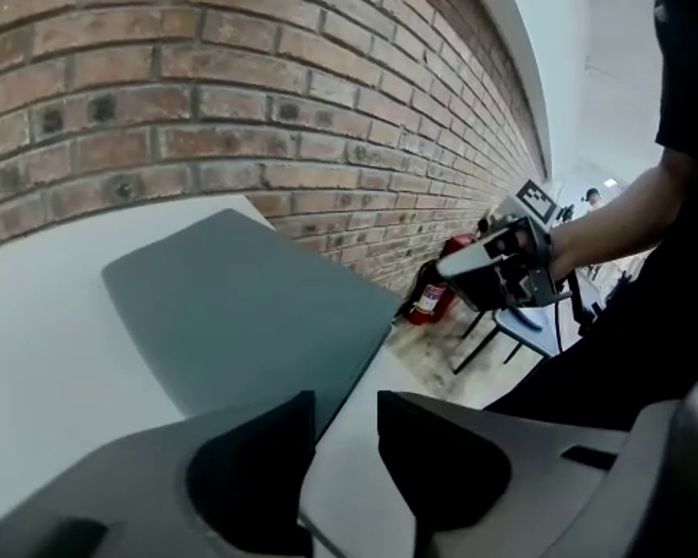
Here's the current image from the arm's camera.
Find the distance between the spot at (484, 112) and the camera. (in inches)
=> 27.4
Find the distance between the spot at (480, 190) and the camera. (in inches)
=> 43.2
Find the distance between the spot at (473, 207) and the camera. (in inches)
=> 46.0
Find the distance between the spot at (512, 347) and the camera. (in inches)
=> 56.0
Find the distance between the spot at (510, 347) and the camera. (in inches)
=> 55.7
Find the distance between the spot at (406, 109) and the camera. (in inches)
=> 18.7
